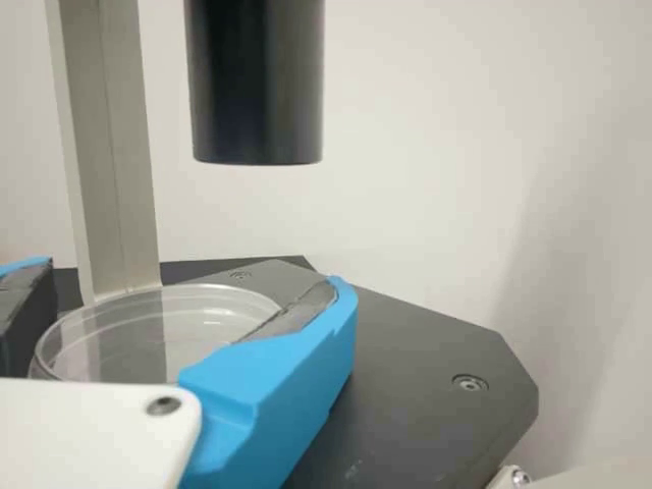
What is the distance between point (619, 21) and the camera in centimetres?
52.3

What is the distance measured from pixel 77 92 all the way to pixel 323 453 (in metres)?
0.210

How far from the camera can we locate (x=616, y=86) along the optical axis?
1.727ft

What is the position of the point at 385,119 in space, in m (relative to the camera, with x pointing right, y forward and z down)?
(0.105, 0.734, -0.208)

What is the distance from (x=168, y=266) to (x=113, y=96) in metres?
0.488

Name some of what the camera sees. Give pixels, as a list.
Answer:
- dish (154, 321)

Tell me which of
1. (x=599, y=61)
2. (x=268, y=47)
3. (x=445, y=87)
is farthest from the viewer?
(x=445, y=87)

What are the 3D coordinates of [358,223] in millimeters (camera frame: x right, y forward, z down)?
(67, 812, -40)

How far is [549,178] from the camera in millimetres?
593

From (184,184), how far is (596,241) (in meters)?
0.618

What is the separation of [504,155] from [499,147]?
1.4 centimetres

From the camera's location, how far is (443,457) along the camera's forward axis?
0.120 metres

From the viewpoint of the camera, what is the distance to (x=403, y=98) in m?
0.707

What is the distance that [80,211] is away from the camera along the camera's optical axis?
236 mm

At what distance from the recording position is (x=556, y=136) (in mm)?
577

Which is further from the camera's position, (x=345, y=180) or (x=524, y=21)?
(x=345, y=180)

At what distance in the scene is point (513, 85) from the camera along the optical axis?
60.2 cm

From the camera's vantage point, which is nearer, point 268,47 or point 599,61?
point 268,47
